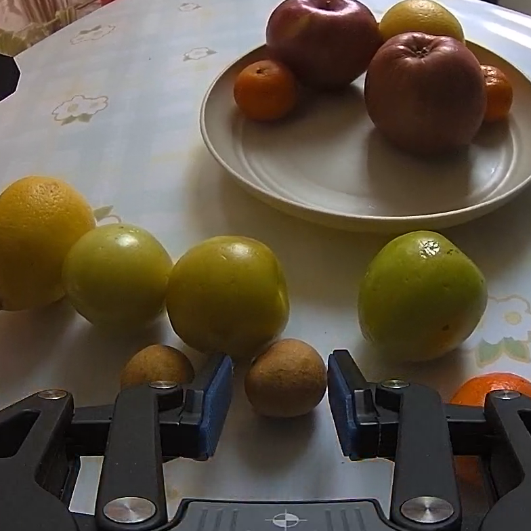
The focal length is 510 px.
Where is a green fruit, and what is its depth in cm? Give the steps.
Position in the image: (421, 290)
Endpoints: (375, 345), (462, 253)
Size in pixels = √((462 - 375)² + (345 - 253)²) = 127 px
Actual size ≈ 4.5 cm
Depth = focal length · actual size / size in pixels = 510 · 4.5 / 127 = 18.1 cm
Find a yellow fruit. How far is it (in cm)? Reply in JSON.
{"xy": [33, 223], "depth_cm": 19.5}
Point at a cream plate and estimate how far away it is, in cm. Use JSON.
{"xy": [323, 165], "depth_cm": 26.7}
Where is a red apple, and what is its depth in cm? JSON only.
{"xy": [327, 36], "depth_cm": 27.1}
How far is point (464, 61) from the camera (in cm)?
22.5
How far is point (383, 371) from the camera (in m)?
0.188
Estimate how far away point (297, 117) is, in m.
0.297
